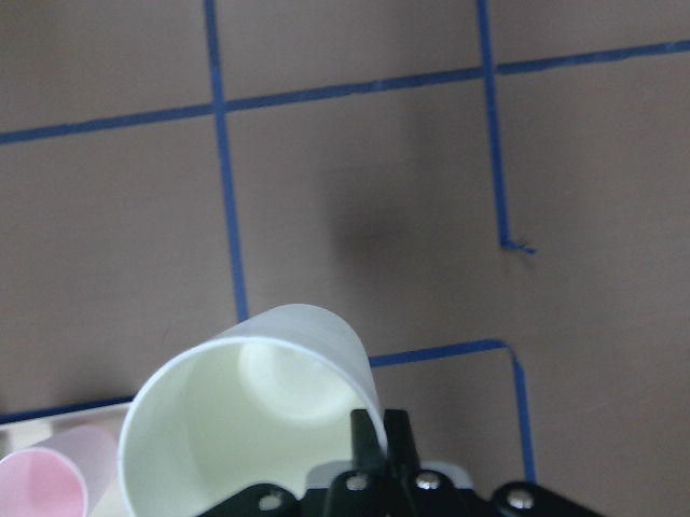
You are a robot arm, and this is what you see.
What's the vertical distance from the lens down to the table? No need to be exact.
45 centimeters

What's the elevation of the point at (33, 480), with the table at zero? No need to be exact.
5 centimeters

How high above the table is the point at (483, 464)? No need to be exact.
0 centimeters

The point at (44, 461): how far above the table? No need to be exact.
4 centimeters

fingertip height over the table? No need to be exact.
29 centimeters

